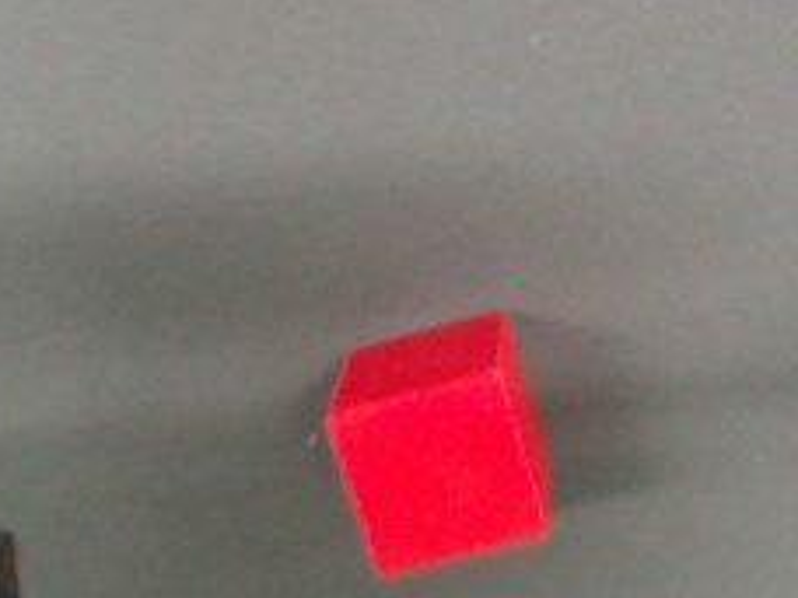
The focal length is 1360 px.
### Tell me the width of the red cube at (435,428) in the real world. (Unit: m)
about 0.037 meters

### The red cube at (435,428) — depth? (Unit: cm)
about 24.9 centimeters

